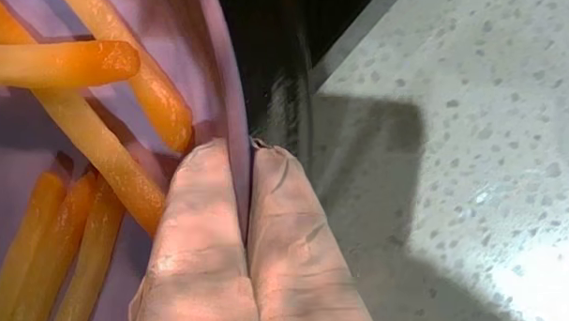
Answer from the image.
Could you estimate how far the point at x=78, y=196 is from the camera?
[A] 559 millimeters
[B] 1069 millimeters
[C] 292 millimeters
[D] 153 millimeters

[D]

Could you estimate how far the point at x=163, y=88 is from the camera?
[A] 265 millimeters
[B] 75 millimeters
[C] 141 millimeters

[C]

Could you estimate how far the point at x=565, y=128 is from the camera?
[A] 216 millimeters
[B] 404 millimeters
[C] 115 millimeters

[A]

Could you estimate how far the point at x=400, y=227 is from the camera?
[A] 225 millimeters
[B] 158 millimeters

[A]

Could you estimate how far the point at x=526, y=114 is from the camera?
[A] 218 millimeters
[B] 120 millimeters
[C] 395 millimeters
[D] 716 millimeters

[A]

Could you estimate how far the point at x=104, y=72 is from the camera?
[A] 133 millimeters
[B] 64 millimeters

[A]

